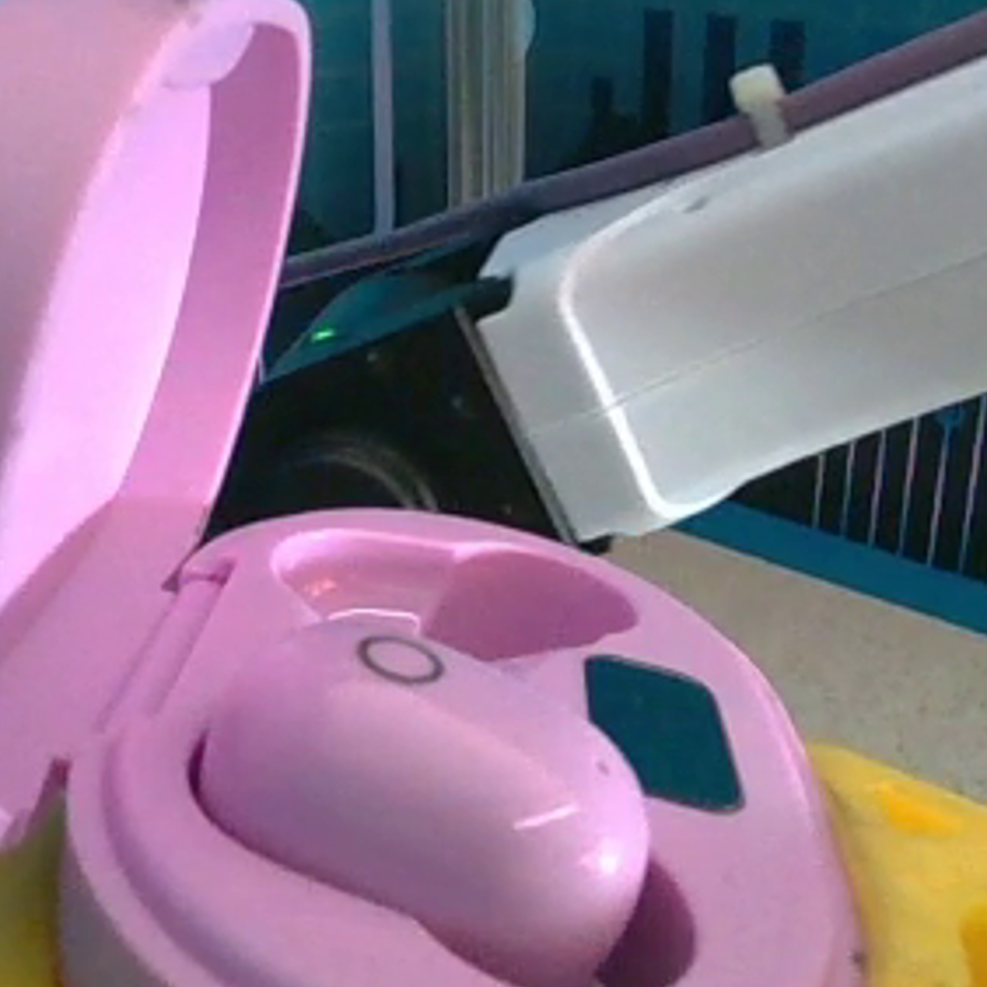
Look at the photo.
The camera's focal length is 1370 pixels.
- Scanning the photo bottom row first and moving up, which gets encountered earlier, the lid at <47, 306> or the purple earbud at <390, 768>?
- the purple earbud
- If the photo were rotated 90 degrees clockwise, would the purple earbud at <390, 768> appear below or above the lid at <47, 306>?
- below
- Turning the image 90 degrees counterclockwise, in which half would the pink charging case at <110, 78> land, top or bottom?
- bottom
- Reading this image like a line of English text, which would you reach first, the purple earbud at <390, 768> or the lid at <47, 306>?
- the lid
